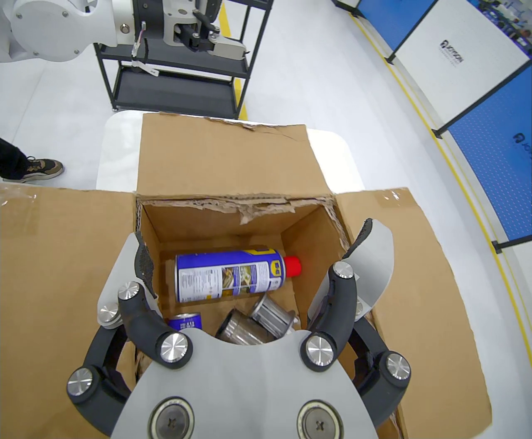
Operator: Where would the small blue can at <184, 321> land, top or bottom, once the image is given a quarter-turn counterclockwise?
Robot: bottom
Operator: Suppose the planner flips the frame vertically. Which side, left or right, holds the small blue can at <184, 321>?
Robot: left
